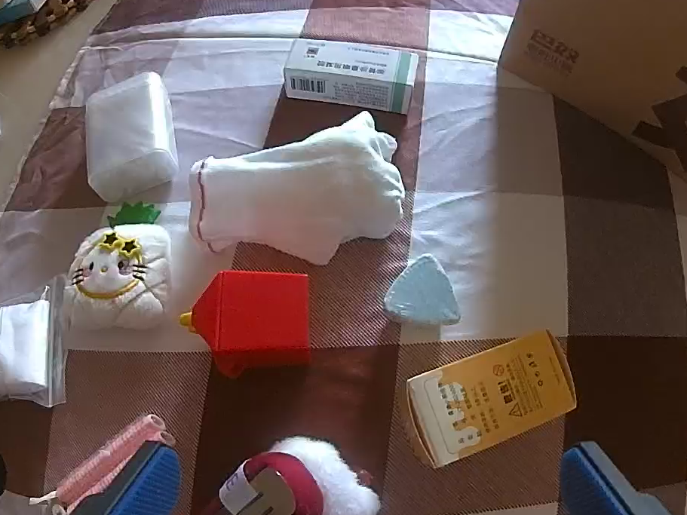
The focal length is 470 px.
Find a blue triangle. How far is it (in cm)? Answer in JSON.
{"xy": [423, 295], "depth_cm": 25.4}
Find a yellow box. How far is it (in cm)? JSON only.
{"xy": [491, 396], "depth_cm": 21.7}
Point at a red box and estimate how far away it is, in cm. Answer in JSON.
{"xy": [257, 321], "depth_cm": 21.9}
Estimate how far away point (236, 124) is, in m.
0.31
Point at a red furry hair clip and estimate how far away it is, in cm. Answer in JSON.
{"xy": [265, 510], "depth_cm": 19.8}
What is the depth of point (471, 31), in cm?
35.1
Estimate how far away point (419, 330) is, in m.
0.27
